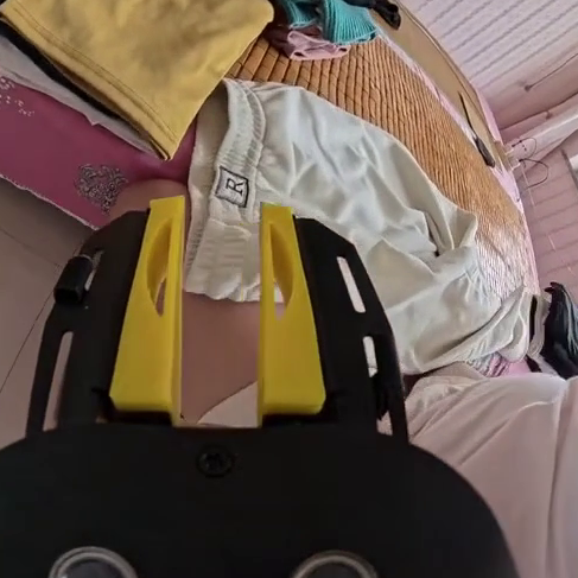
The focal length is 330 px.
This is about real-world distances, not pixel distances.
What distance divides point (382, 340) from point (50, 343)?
0.263 ft

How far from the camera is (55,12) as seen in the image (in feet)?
0.536

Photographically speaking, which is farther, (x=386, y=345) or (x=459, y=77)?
(x=459, y=77)

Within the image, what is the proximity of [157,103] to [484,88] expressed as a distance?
2332mm

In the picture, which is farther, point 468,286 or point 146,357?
point 468,286

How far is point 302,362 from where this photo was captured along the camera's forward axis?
76 millimetres

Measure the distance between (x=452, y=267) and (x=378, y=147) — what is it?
218 millimetres

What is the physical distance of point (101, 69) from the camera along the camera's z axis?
7.74 inches

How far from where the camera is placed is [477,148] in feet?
3.798

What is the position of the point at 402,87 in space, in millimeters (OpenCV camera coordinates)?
(336, -522, 782)

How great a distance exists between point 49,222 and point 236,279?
23.07 inches

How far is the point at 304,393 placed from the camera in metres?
0.072

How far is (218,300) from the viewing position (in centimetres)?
24.0

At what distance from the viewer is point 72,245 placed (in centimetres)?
60.2

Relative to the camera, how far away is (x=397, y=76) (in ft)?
2.586

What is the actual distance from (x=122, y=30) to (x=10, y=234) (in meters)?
0.531

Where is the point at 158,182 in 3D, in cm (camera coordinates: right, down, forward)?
(-13.5, -10.8, 31.6)

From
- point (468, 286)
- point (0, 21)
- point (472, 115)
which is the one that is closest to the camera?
point (0, 21)

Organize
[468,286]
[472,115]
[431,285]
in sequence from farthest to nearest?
[472,115] > [468,286] > [431,285]

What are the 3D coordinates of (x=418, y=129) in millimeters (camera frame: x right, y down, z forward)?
(340, -374, 751)

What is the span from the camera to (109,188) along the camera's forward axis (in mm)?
356

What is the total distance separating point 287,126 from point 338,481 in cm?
36.8
